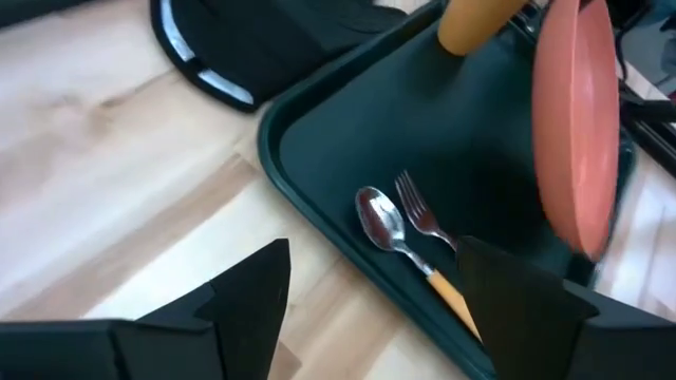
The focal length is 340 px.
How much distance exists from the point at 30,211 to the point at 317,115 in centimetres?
23.5

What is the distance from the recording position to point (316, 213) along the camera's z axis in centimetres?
27.6

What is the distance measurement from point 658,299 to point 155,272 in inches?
21.35

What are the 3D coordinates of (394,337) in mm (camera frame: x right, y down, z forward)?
(43, 117, 277)

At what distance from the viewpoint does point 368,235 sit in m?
0.301

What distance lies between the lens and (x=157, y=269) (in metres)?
0.242

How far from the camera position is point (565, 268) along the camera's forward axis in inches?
14.38

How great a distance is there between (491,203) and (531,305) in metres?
0.322

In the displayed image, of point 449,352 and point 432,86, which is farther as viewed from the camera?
point 432,86

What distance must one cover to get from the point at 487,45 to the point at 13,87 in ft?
1.730

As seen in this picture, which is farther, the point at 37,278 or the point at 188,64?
the point at 188,64

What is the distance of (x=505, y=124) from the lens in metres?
0.429

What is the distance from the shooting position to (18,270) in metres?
0.217

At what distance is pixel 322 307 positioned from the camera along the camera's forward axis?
26.9 centimetres

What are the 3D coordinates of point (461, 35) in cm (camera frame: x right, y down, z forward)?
(15.0, -19.9, 42.7)

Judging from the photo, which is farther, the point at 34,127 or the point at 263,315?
the point at 34,127

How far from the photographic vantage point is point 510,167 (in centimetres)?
39.9
